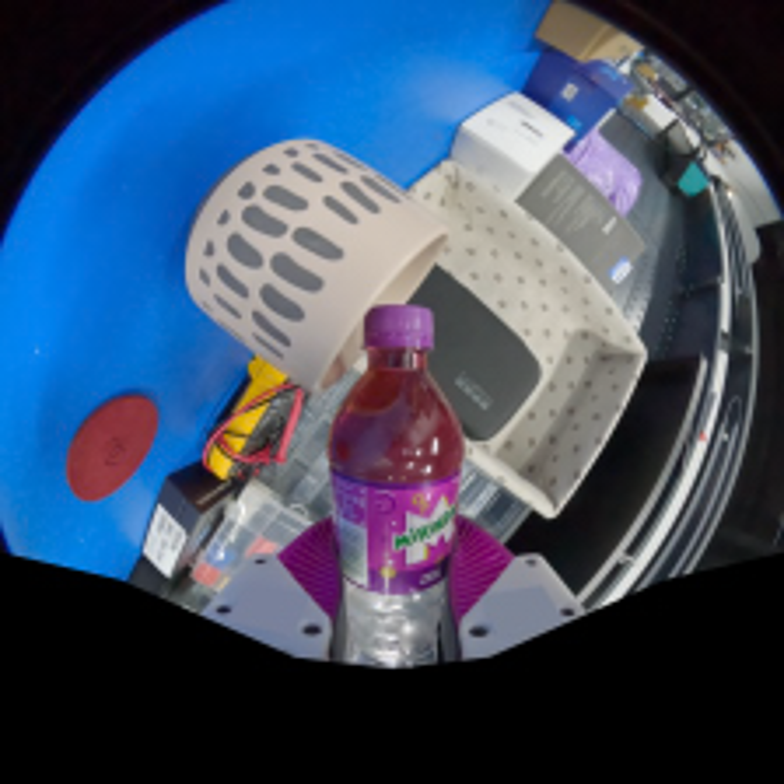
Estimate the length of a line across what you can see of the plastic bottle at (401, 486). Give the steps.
Actual span: about 4.4 cm
Edges: (334, 486), (456, 486)
Span in pixels = 456 - 334 = 122 px
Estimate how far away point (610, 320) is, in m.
0.296
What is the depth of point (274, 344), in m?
0.102
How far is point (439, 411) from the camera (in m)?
0.107
